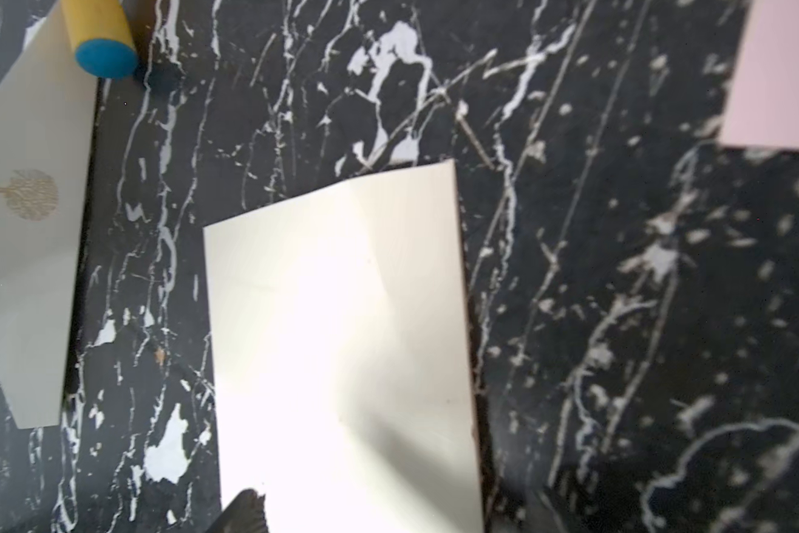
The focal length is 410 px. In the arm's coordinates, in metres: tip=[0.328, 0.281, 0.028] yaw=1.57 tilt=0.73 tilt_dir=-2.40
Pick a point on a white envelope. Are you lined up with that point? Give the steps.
White envelope: at (336, 272)
Spot straight below the gripper: (435, 478)
Error right in the picture ≈ -0.035 m
Error up in the picture ≈ 0.053 m
Picture right, in the arm's axes = (cos(yaw), sin(yaw)) = (cos(1.57), sin(1.57)) = (0.001, 1.000)
Picture up, in the arm's axes = (-sin(yaw), cos(yaw)) = (-1.000, 0.001)
Move = error right * picture right + error up * picture up = -0.035 * (0.001, 1.000) + 0.053 * (-1.000, 0.001) = (-0.053, -0.035) m
Goal = tip + move = (0.328, 0.281) + (-0.053, -0.035) = (0.275, 0.246) m
Length of the move = sqrt((-0.053)^2 + (-0.035)^2) = 0.064 m
Lined up (within 0.02 m)? 0.064 >= 0.02, so no
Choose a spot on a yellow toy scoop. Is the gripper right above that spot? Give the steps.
Yellow toy scoop: at (96, 29)
Spot straight below the gripper: (435, 478)
Error right in the picture ≈ -0.154 m
Error up in the picture ≈ 0.155 m
Picture right, in the arm's axes = (cos(yaw), sin(yaw)) = (cos(1.57), sin(1.57)) = (0.001, 1.000)
Picture up, in the arm's axes = (-sin(yaw), cos(yaw)) = (-1.000, 0.001)
Move = error right * picture right + error up * picture up = -0.154 * (0.001, 1.000) + 0.155 * (-1.000, 0.001) = (-0.155, -0.154) m
Goal = tip + move = (0.328, 0.281) + (-0.155, -0.154) = (0.173, 0.127) m
Length of the move = sqrt((-0.155)^2 + (-0.154)^2) = 0.218 m
Lined up (within 0.02 m)? 0.218 >= 0.02, so no
